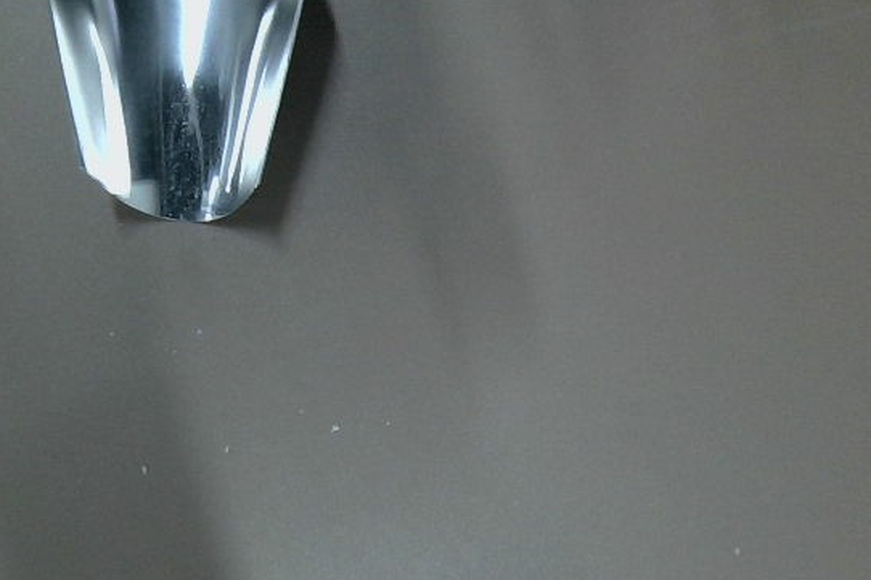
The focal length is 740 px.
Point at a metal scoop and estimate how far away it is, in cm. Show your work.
Position in the image: (182, 95)
Endpoints: (71, 107), (278, 107)
Span in pixels = 278 − 71 = 207 px
True span ≈ 7.8 cm
Distance from the camera = focal length × true span ÷ span in pixels = 740 × 7.8 ÷ 207 = 27.9 cm
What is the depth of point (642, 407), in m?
0.316
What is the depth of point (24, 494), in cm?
31.3
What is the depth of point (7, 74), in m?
0.304
